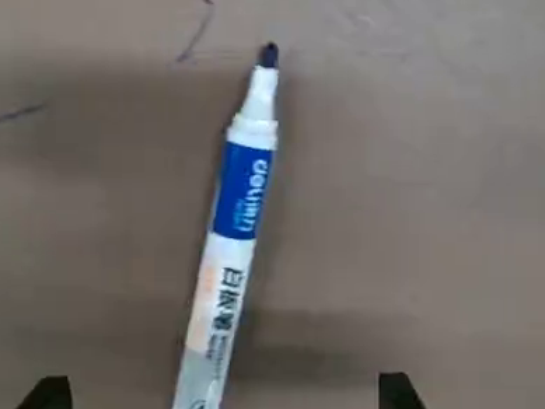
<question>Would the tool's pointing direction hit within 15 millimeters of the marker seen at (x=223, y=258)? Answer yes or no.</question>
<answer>no</answer>
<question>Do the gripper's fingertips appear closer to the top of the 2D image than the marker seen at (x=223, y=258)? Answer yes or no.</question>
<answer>no</answer>
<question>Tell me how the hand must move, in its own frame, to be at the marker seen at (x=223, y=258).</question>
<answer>2 millimeters to the left, 33 millimeters up, 13 millimeters forward</answer>
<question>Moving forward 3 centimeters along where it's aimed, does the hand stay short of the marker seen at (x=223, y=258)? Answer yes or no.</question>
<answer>no</answer>
